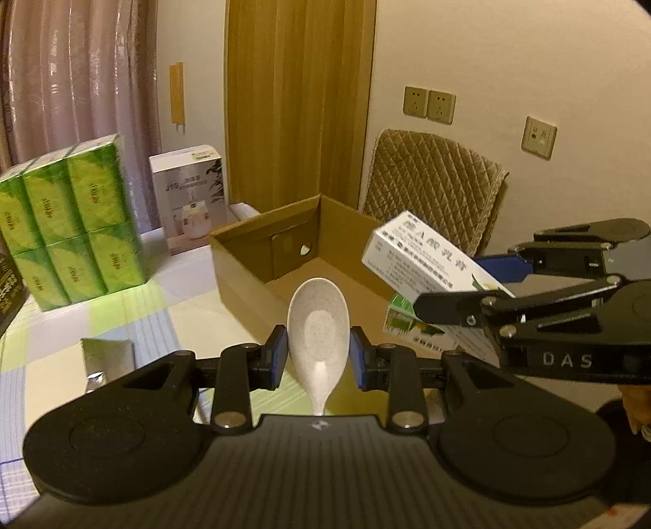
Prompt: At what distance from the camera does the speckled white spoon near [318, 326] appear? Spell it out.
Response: Sixteen centimetres

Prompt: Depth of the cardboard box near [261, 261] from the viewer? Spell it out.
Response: Forty-nine centimetres

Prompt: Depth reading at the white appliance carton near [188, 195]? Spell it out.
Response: Fifty-three centimetres

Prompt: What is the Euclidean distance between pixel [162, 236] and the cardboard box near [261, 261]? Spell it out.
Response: Thirty-one centimetres

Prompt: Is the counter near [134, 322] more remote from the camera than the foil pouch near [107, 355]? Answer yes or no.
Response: Yes

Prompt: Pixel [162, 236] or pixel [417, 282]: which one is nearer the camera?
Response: Pixel [417, 282]

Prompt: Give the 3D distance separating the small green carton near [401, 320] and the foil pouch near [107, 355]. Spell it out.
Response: Forty centimetres

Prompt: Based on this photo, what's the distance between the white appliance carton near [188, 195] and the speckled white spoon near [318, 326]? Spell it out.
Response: Forty-seven centimetres

